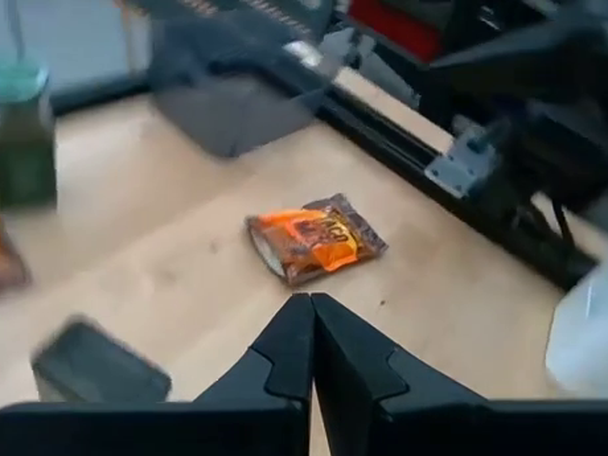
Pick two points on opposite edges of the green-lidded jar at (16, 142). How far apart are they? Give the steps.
Physical span ≈ 10.2 cm
Endpoints: (6, 58), (24, 206)
Apparent span = √((24 − 6)² + (206 − 58)²) = 149 px
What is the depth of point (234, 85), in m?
0.549
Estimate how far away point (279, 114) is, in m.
0.457
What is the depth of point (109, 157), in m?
0.397
